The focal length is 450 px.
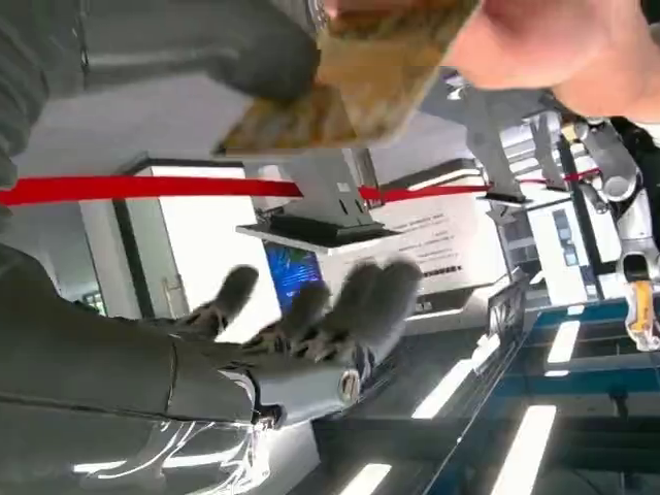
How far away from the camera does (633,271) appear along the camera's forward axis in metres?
1.476

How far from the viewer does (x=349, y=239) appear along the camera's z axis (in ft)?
3.874

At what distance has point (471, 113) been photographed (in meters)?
3.021

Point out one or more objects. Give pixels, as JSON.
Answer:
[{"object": "card", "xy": [349, 89]}]

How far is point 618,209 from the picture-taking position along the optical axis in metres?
1.478
